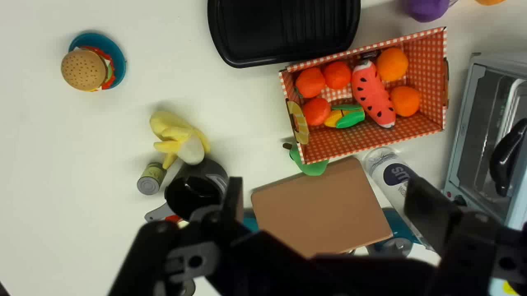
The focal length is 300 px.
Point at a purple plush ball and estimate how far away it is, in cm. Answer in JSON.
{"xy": [421, 15], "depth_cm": 49.2}
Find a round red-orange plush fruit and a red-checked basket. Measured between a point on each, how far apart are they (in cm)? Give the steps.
Round red-orange plush fruit: at (310, 83), depth: about 54.1 cm
Red-checked basket: at (332, 142), depth: about 57.5 cm
Gap in the image plane: about 11.5 cm
Depth gap = 57.5 - 54.1 = 3.4 cm
Total distance = sqrt(gap in the image plane^2 + depth gap^2) = sqrt(11.5^2 + 3.4^2) = 12.0 cm
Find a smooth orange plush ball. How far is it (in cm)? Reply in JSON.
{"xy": [392, 60], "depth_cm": 53.3}
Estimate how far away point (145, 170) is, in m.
0.62
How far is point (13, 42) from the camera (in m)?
0.53
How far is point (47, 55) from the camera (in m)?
0.54
